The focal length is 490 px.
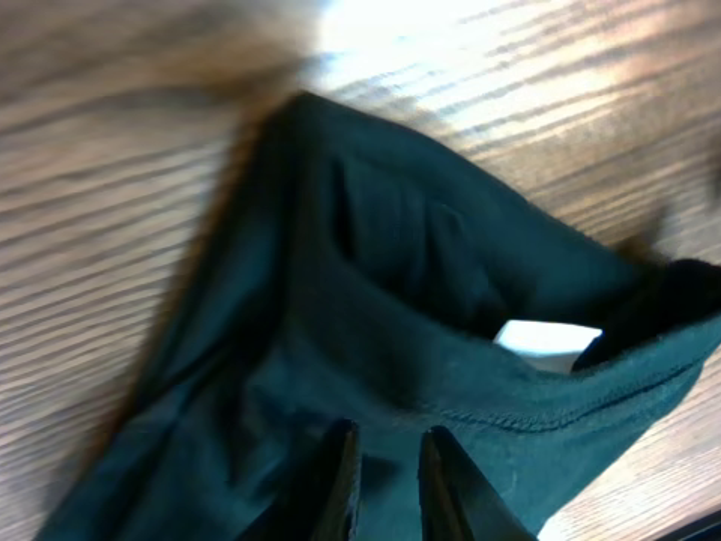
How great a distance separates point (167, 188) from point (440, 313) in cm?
9.1

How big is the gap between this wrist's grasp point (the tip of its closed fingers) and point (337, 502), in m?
0.03

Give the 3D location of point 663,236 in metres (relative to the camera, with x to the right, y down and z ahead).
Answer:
(0.114, -0.013, 0.176)

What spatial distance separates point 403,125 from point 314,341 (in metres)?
0.07

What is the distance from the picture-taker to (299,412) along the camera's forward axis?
16.6 centimetres

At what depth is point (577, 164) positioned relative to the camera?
0.15 m

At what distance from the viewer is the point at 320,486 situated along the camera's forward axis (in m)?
0.07

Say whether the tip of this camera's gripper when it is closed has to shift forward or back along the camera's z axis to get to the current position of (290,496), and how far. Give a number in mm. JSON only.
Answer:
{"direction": "back", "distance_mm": 31}

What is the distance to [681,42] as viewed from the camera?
138mm

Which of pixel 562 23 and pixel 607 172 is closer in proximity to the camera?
pixel 562 23

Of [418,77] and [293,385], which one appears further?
[293,385]

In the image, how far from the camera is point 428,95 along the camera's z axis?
132 millimetres

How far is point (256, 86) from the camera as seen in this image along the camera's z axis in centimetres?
12.3

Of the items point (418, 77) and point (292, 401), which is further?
point (292, 401)

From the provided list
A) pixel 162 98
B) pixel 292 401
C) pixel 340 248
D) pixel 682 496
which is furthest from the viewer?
pixel 682 496

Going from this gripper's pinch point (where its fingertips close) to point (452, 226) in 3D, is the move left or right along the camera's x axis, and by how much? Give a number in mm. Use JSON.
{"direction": "right", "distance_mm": 23}

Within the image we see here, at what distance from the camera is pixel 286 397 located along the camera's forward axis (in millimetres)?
163

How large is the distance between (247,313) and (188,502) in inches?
3.23

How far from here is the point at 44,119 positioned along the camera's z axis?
11.8cm

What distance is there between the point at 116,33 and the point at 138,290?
68 mm

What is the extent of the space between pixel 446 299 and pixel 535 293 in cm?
3.4

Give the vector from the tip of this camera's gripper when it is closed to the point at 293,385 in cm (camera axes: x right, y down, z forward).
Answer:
(-2.7, 0.3, 6.5)

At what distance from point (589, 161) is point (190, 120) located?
120mm

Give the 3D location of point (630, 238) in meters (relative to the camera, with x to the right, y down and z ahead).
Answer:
(0.099, -0.012, 0.173)

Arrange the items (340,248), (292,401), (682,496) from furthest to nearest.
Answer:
(682,496)
(292,401)
(340,248)

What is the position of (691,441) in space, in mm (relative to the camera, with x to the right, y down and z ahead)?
(185, 95, 257)

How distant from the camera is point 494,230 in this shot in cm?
15.3
